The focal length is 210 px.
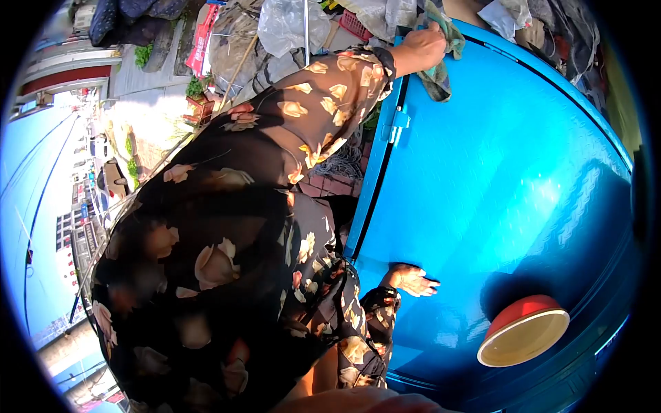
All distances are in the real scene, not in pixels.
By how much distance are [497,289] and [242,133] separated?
0.774m

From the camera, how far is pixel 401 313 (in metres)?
0.691

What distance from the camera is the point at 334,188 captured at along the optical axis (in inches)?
52.17

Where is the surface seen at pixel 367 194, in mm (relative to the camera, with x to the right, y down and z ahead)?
(121, -15, 585)

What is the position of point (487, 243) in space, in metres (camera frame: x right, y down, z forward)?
(0.443, 0.118, 0.442)

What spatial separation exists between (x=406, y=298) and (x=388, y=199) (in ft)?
1.253

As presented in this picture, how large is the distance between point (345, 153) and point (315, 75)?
957 mm

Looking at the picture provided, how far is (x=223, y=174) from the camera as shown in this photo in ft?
0.377

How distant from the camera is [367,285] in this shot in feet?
2.295

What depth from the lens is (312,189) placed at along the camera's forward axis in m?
1.442

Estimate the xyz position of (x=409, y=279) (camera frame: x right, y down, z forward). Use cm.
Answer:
(26.1, 24.3, 57.7)

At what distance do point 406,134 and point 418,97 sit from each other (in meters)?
0.094

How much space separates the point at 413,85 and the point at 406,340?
99.2cm

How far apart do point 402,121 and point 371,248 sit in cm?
38.8

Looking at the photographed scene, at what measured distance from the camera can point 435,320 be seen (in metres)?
0.632

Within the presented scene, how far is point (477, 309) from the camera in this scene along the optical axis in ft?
1.720

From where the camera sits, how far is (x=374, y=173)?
1.802 feet

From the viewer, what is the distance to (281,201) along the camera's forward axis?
0.135m
